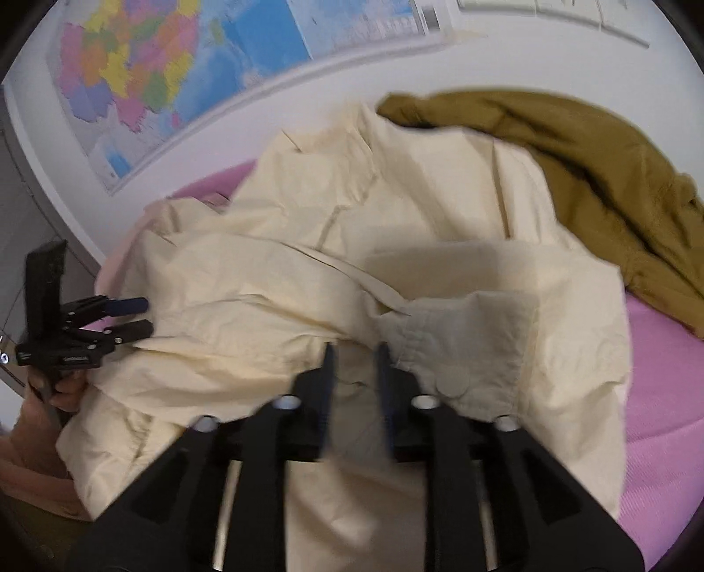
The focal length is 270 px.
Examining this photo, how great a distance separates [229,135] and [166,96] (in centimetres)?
15.4

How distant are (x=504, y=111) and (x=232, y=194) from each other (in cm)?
41.9

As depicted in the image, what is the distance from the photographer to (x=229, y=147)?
354 mm

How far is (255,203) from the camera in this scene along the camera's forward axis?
0.894 ft

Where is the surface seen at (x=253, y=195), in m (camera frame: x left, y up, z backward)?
(0.113, 0.108, -0.284)

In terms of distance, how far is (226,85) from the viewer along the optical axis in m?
0.261

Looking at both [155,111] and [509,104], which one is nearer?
[509,104]

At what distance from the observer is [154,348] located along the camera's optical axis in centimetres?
16.9

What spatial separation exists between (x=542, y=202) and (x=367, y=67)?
25.0 centimetres

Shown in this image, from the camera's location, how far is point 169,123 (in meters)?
0.321

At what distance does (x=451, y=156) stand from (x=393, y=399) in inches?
5.99

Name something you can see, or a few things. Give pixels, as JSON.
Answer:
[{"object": "map", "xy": [177, 66]}, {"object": "olive-brown garment", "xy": [571, 153]}]

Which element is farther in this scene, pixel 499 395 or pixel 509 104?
pixel 509 104

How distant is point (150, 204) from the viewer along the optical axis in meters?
0.510

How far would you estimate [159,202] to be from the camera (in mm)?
478

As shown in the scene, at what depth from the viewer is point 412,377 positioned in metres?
0.087

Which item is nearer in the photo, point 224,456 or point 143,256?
point 224,456

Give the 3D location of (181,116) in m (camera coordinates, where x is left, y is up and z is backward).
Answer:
(0.277, 0.281, -0.307)
